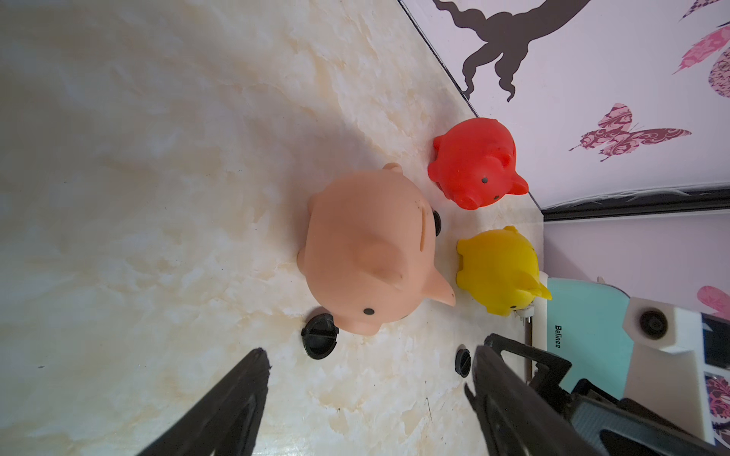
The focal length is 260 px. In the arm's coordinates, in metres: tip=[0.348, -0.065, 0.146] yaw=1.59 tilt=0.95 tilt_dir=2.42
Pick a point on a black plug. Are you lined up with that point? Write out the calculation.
Black plug: pixel (319, 341)
Where the gripper would land, going straight down: (246, 315)
Error right in the image ≈ 0.062 m
Error up in the image ≈ -0.028 m
Image right, in the arm's axes = (cos(yaw), sin(yaw)) = (cos(1.59), sin(1.59)) = (-0.019, 1.000)
Image up, in the arm's axes = (-sin(yaw), cos(yaw)) = (-1.000, -0.019)
Move = error right × image right + error up × image up = 0.062 × (-0.019, 1.000) + (-0.028) × (-1.000, -0.019) = (0.027, 0.063) m
Goal = tip + move = (0.348, -0.065) + (0.027, 0.063) = (0.375, -0.002) m
Distance to move = √(0.027² + 0.063²) = 0.069 m
Lined up (within 0.02 m)? 0.069 ≥ 0.02, so no
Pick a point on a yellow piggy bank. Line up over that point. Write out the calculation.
Yellow piggy bank: pixel (499, 270)
Where the gripper would land, going straight down: (246, 315)
Error right in the image ≈ 0.308 m
Error up in the image ≈ 0.027 m
Image right, in the arm's axes = (cos(yaw), sin(yaw)) = (cos(1.59), sin(1.59)) = (-0.019, 1.000)
Image up, in the arm's axes = (-sin(yaw), cos(yaw)) = (-1.000, -0.019)
Move = error right × image right + error up × image up = 0.308 × (-0.019, 1.000) + 0.027 × (-1.000, -0.019) = (-0.033, 0.307) m
Goal = tip + move = (0.348, -0.065) + (-0.033, 0.307) = (0.315, 0.242) m
Distance to move = √((-0.033)² + 0.307²) = 0.309 m
Lined up already (within 0.02 m)? 0.309 ≥ 0.02, so no
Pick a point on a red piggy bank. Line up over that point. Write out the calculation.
Red piggy bank: pixel (473, 162)
Where the gripper would land, going straight down: (246, 315)
Error right in the image ≈ 0.231 m
Error up in the image ≈ 0.152 m
Image right, in the arm's axes = (cos(yaw), sin(yaw)) = (cos(1.59), sin(1.59)) = (-0.019, 1.000)
Image up, in the arm's axes = (-sin(yaw), cos(yaw)) = (-1.000, -0.019)
Move = error right × image right + error up × image up = 0.231 × (-0.019, 1.000) + 0.152 × (-1.000, -0.019) = (-0.156, 0.228) m
Goal = tip + move = (0.348, -0.065) + (-0.156, 0.228) = (0.192, 0.163) m
Distance to move = √((-0.156)² + 0.228²) = 0.276 m
Lined up already (within 0.02 m)? 0.276 ≥ 0.02, so no
